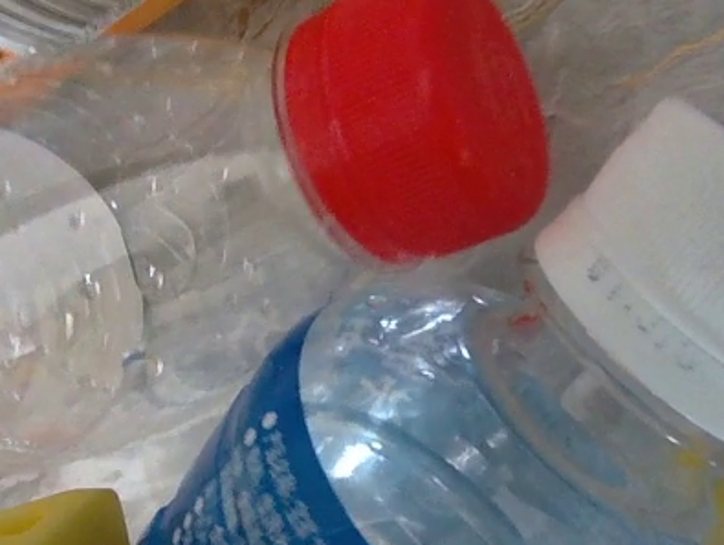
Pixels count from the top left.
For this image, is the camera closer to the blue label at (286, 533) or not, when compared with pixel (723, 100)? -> yes
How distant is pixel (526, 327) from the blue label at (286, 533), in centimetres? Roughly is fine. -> 3 cm
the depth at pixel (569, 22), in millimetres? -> 103 mm
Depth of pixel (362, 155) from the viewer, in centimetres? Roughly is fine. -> 7 cm
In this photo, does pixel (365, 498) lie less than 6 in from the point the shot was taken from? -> yes
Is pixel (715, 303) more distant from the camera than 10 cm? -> no
